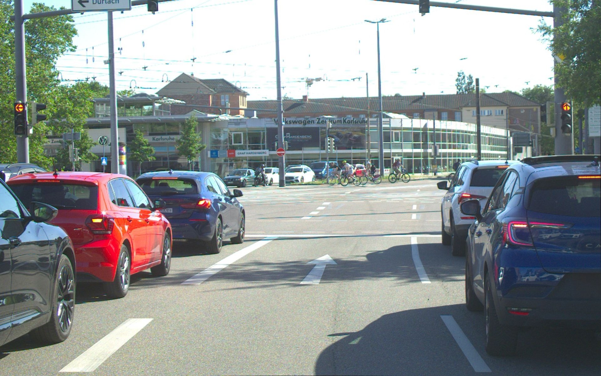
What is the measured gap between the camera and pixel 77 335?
9.55 metres

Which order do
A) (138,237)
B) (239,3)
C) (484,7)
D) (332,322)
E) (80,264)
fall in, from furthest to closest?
(239,3), (484,7), (138,237), (332,322), (80,264)

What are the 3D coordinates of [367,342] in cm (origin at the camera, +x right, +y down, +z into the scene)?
(59, 137, 933)

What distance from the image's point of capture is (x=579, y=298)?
7803 mm

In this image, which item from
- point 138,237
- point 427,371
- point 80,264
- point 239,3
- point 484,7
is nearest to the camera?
point 427,371

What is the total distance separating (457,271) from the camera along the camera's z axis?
15762mm

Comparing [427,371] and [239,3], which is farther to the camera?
[239,3]

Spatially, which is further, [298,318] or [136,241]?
[136,241]

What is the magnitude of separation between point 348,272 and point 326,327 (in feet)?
17.3

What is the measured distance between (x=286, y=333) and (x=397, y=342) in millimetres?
1108

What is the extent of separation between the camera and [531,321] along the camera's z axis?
7914 mm

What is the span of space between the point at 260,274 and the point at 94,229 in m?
4.19

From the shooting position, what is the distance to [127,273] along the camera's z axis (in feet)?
39.2

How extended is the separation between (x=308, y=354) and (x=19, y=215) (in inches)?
100

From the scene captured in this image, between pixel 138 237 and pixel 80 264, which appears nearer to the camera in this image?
pixel 80 264

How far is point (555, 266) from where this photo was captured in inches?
310

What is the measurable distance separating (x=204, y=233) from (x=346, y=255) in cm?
248

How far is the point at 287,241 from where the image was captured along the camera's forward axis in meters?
21.9

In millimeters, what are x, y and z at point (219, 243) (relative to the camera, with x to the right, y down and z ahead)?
(-1368, 1032, 18664)

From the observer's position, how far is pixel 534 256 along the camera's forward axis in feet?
26.0

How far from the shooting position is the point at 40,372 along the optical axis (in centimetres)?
800

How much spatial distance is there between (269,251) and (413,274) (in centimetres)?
454

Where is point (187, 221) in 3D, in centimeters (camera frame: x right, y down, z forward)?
(-188, 63, 1820)
